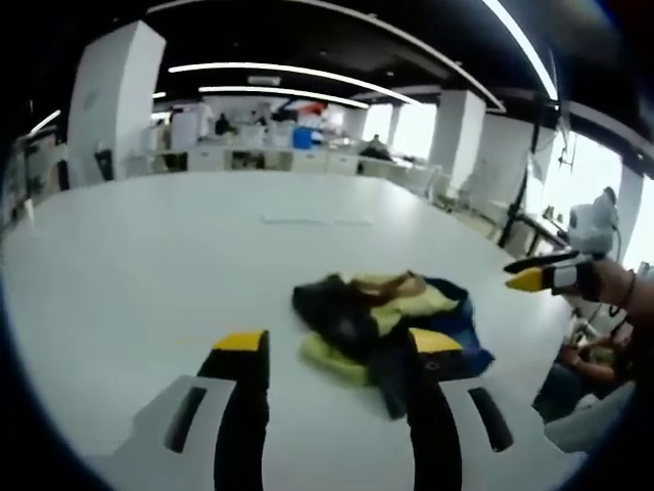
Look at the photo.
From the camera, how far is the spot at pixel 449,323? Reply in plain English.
As far as I can tell, the spot at pixel 449,323 is 0.25m from the camera.
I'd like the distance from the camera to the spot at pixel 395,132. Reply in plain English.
Along the camera's viewing axis, the spot at pixel 395,132 is 5.41m out.
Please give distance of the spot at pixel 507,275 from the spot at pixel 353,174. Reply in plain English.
Between the spot at pixel 507,275 and the spot at pixel 353,174, the distance is 2.31m.
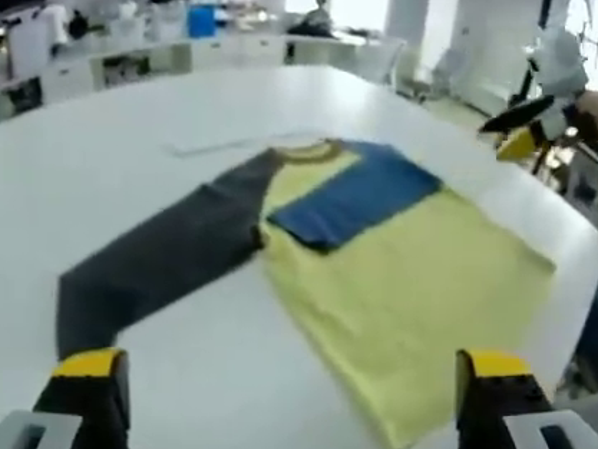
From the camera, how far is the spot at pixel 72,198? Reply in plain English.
As far as I can tell, the spot at pixel 72,198 is 0.35m from the camera.
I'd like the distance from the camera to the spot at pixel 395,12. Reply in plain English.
Along the camera's viewing axis, the spot at pixel 395,12 is 3.58m out.
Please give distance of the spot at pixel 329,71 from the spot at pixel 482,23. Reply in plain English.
Between the spot at pixel 329,71 and the spot at pixel 482,23, the distance is 4.13m.
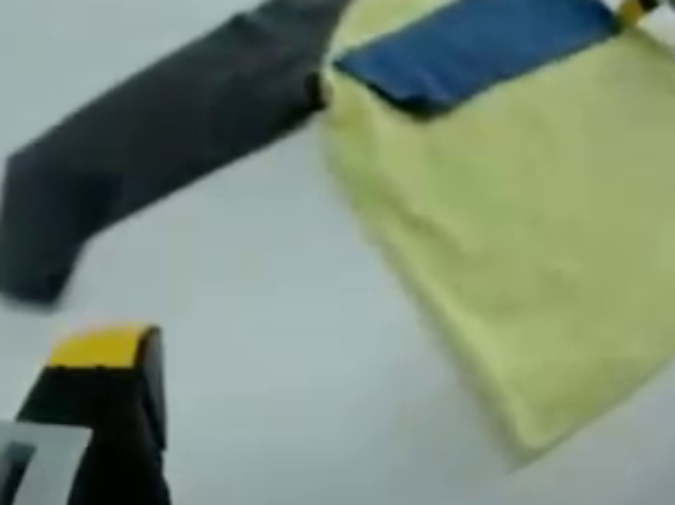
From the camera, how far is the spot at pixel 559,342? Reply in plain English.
As far as I can tell, the spot at pixel 559,342 is 0.21m from the camera.
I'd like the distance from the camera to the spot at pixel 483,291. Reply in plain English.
Along the camera's viewing axis, the spot at pixel 483,291 is 0.23m out.
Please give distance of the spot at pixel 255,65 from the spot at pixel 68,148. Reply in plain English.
Between the spot at pixel 255,65 and the spot at pixel 68,148, the distance is 0.15m.
